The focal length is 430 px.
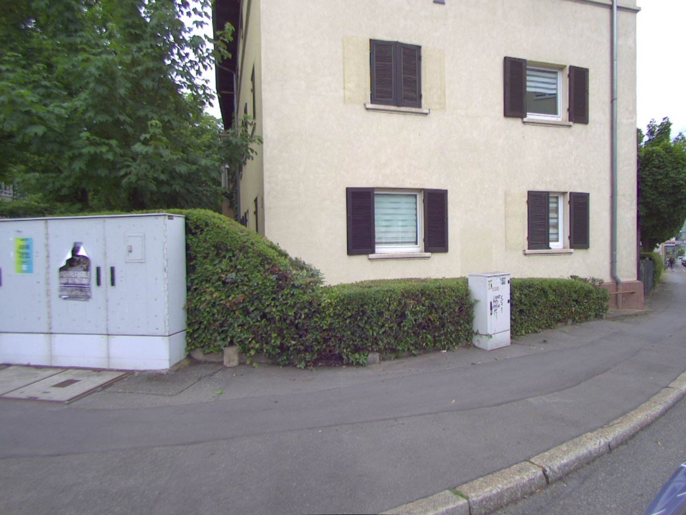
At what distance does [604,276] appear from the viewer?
8.97 meters

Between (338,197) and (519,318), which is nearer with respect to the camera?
(519,318)

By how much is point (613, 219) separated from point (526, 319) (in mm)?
5256

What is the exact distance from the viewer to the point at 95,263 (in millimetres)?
4944

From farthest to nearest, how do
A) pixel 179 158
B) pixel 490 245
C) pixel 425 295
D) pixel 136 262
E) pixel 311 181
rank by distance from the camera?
1. pixel 490 245
2. pixel 311 181
3. pixel 179 158
4. pixel 425 295
5. pixel 136 262

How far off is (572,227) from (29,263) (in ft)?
34.2

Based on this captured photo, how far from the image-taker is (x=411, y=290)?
5.27m

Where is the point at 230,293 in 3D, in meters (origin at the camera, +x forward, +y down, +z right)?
(4.95, 0.40, -1.30)

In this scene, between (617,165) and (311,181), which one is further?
(617,165)

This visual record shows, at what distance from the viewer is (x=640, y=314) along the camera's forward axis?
32.2 ft

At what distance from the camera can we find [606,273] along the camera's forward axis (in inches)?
408

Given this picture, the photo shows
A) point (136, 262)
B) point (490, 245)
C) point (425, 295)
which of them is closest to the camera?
point (136, 262)

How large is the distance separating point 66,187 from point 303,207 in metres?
3.83

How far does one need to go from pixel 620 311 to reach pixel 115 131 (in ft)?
33.9

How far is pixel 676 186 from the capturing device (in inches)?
520

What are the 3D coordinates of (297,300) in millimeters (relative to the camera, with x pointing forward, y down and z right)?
(4817, 461, -507)

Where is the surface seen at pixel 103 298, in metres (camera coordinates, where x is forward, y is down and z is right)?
(4.93, 0.45, -2.74)

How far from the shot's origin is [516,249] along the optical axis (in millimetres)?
9632

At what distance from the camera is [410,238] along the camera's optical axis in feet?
30.2

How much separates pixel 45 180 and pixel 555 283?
8.33 m

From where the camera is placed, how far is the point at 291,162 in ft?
26.9

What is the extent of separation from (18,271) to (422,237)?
6.88 metres

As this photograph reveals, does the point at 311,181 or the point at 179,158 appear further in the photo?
the point at 311,181
